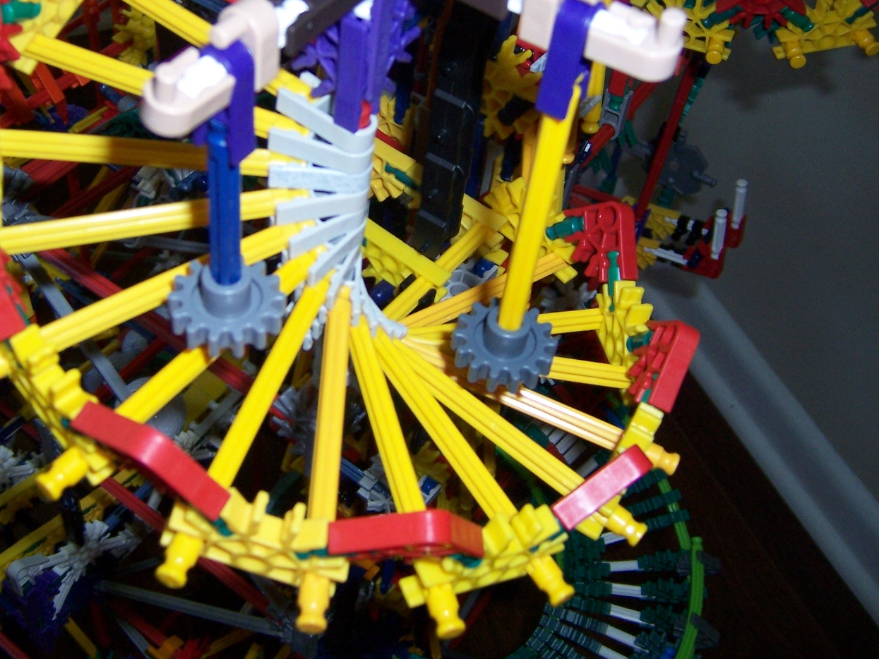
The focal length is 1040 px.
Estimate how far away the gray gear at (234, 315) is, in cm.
22.5
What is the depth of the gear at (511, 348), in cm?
25.4
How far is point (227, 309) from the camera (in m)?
0.218
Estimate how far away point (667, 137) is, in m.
0.561
